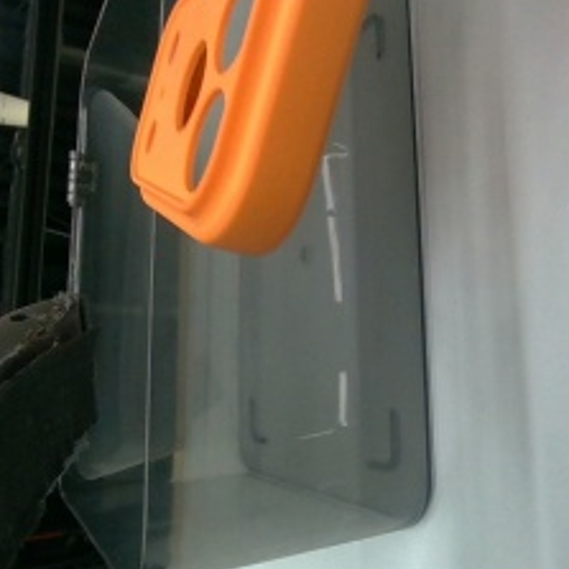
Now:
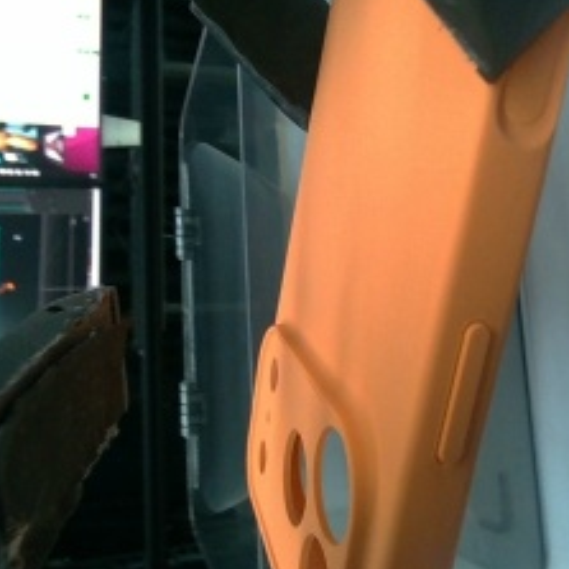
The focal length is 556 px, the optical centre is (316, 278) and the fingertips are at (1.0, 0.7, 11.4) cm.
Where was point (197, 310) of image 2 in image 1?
[85, 258]
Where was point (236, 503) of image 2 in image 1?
[107, 474]
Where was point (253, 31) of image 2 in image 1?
out of view
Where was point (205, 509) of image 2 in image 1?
[76, 476]
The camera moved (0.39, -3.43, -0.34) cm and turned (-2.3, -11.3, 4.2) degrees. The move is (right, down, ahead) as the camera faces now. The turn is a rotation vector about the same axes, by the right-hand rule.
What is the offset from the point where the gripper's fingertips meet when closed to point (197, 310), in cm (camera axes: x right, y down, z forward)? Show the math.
Match in image 1: (85, 258)
Lens distortion: small
Without the rotation = (85, 258) rotated by (2.3, 11.3, -4.2) degrees = (203, 250)
Parallax in y = 250 - 310 = -60 px
Pixels from centre = 250 - 278 = -28 px
Depth = (focal length * move down - pixels from centre * move ahead) / parallax = (556 * (-3.43) - (-28) * (-0.34)) / (-60) = (-1907.08 - 9.52) / (-60) = -1916.6 / (-60) = 31.9 cm
Right of the camera = (x - centre x) * depth / focal length = (197 - 316) * 31.9 / 556 = -6.8 cm
Down from the camera = (y - centre y) * depth / focal length = (310 - 278) * 31.9 / 556 = 1.8 cm
From the fingertips = (right, down, depth) - fingertips = (-6.8, 1.8, 31.9) - (1.0, 0.7, 11.4) = (-7.8, 1.1, 20.5) cm
Between the fingers? no
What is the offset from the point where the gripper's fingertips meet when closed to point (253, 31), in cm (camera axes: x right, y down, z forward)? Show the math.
Match in image 1: out of view, so can't triangulate
Estimated depth ~ 11.3 cm
Right of the camera = (x - centre x) * depth / focal length = (253 - 316) * 11.3 / 556 = -1.3 cm
Down from the camera = (y - centre y) * depth / focal length = (31 - 278) * 11.3 / 556 = -5.0 cm
From the fingertips = (right, down, depth) - fingertips = (-1.3, -5.0, 11.3) - (1.0, 0.7, 11.4) = (-2.3, -5.7, -0.1) cm
Between the fingers? no
